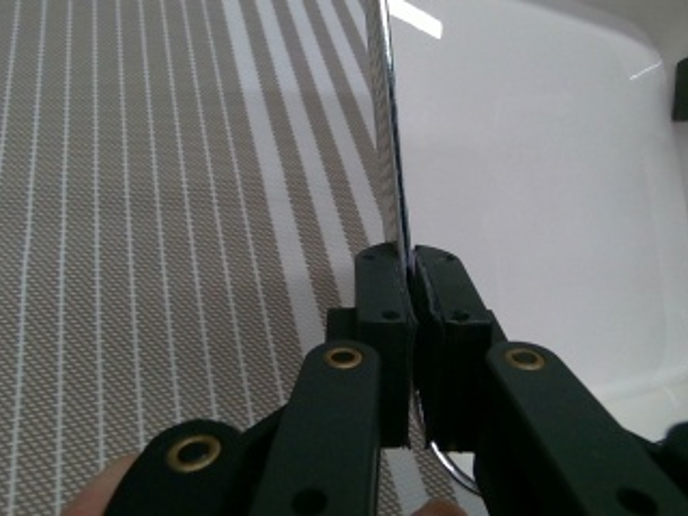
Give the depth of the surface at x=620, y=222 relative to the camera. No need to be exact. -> 17 centimetres
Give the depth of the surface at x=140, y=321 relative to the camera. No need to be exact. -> 19 centimetres
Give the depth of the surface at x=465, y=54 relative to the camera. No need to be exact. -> 15 centimetres
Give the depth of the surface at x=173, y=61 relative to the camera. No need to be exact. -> 27 centimetres
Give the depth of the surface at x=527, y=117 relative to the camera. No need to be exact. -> 16 centimetres
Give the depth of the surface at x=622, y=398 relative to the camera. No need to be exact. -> 14 centimetres
